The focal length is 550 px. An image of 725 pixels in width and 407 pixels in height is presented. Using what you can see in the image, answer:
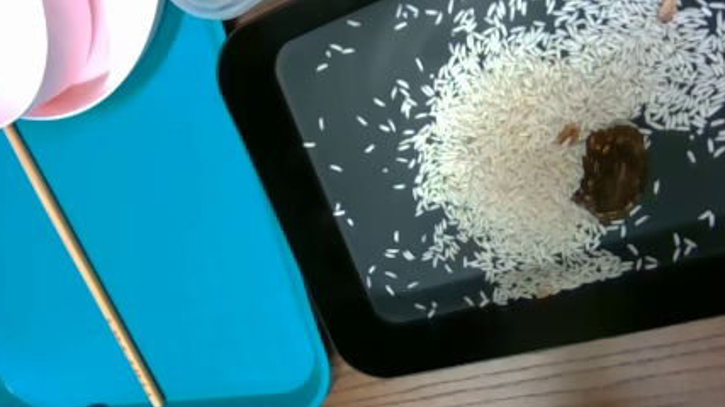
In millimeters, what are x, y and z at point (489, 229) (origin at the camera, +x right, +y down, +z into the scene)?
(66, 14, 283)

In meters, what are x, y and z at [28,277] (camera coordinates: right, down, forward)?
(-0.232, 0.052, 0.387)

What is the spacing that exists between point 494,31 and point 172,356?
290 mm

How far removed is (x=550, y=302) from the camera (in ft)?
0.927

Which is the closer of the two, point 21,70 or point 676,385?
point 676,385

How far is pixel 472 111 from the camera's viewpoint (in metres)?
0.267

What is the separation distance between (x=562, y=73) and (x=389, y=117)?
0.277ft

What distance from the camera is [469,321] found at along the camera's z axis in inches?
11.71

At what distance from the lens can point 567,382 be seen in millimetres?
302

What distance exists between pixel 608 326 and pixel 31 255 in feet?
1.195

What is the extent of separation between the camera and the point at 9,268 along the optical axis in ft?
1.277

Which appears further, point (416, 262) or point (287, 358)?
point (287, 358)

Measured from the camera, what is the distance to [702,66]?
0.235 metres

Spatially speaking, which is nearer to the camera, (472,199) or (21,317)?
(472,199)

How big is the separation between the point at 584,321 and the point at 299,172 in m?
0.163

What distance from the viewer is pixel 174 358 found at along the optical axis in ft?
1.226

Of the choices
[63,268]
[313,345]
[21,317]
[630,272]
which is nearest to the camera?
[630,272]

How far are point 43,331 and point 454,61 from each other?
0.346 m

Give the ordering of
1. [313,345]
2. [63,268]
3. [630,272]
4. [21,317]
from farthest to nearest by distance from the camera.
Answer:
1. [21,317]
2. [63,268]
3. [313,345]
4. [630,272]

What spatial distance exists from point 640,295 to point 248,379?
24.5 cm

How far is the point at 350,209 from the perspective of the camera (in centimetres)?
30.4

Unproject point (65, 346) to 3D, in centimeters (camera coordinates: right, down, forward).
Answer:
(-21.5, 10.4, 40.0)

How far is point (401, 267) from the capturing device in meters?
0.306
